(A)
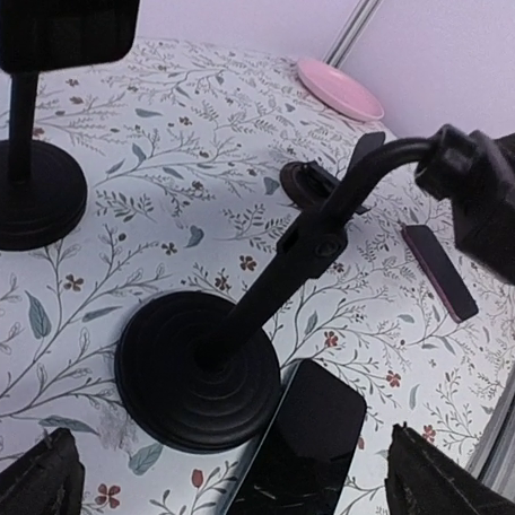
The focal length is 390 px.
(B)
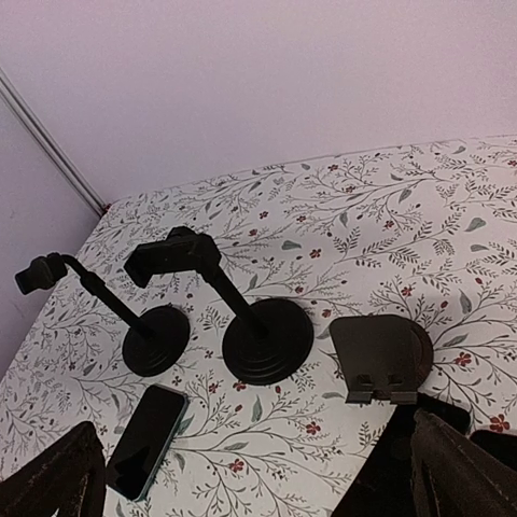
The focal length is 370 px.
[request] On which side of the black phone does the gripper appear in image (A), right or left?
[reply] Right
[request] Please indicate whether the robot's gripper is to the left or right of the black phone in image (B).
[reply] Right
